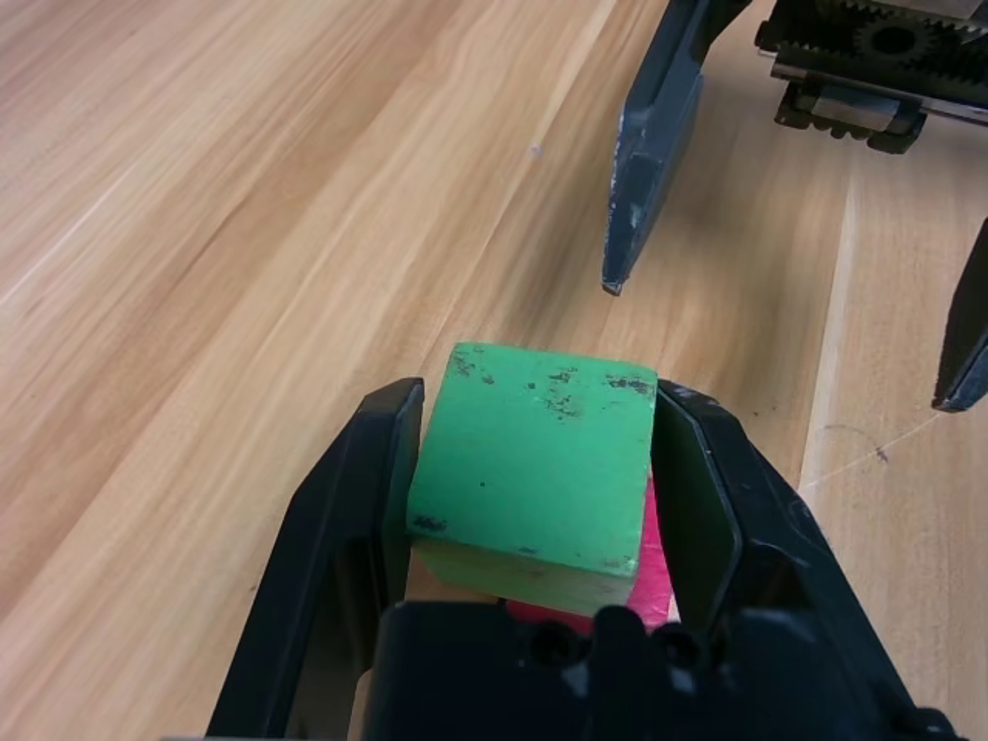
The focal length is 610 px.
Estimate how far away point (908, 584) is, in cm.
19.4
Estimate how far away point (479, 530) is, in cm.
9.8
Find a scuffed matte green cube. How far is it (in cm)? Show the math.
Location: (527, 497)
Edges: (418, 463), (644, 494)
Size in pixels = √((644 − 418)² + (494 − 463)²) = 228 px
True size ≈ 3.8 cm
Distance = focal length × true size / size in pixels = 610 × 3.8 / 228 = 10.2 cm
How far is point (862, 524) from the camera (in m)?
0.20
